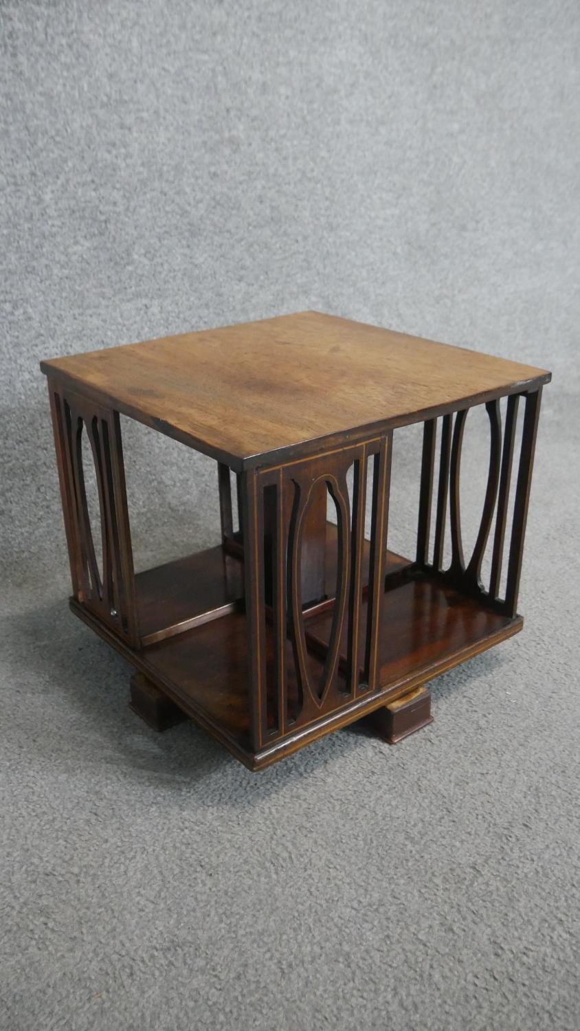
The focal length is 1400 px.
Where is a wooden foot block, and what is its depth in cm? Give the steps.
Location: (154, 704)
Edges: (131, 682), (174, 725)
Size in pixels = √((174 − 131)² + (725 − 682)²) = 61 px
Real size ≈ 6.9 cm
Distance from the camera = focal length × real size ÷ size in pixels = 1400 × 6.9 ÷ 61 = 158.4 cm
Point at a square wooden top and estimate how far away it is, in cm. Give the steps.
Location: (288, 385)
Edges: (53, 377), (547, 377)
Size in pixels = 547 − 53 = 494 px
Real size ≈ 53.9 cm
Distance from the camera = focal length × real size ÷ size in pixels = 1400 × 53.9 ÷ 494 = 152.8 cm
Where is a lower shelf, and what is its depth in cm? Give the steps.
Location: (222, 658)
Edges: (154, 682), (522, 621)
Size in pixels = √((522 − 154)² + (682 − 621)²) = 373 px
Real size ≈ 42.6 cm
Distance from the camera = focal length × real size ÷ size in pixels = 1400 × 42.6 ÷ 373 = 159.9 cm
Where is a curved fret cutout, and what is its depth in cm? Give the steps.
Location: (297, 583)
Edges: (315, 705), (321, 476)
Size in pixels = √((321 − 315)² + (705 − 476)²) = 229 px
Real size ≈ 23.4 cm
Distance from the camera = focal length × real size ÷ size in pixels = 1400 × 23.4 ÷ 229 = 143.1 cm
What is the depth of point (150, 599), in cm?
171.9
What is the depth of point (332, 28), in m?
2.025
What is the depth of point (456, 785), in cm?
149.3
